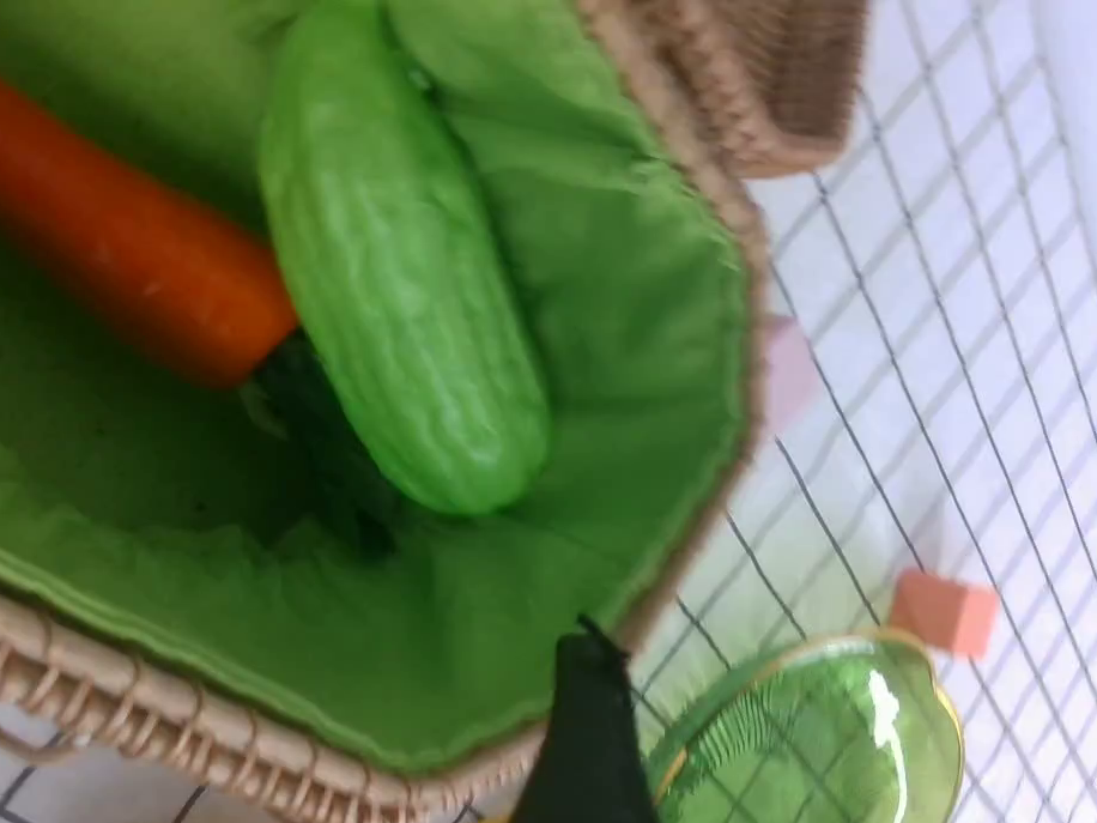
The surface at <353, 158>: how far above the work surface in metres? 0.072 meters
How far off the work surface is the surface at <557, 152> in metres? 0.098 meters
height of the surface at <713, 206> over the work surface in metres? 0.128 meters
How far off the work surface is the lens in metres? 0.278 meters
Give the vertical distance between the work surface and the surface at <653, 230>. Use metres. 0.112 meters
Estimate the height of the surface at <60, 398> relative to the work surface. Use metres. 0.000 meters
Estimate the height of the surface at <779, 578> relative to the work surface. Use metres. 0.000 meters
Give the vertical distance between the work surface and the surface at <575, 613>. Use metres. 0.107 meters
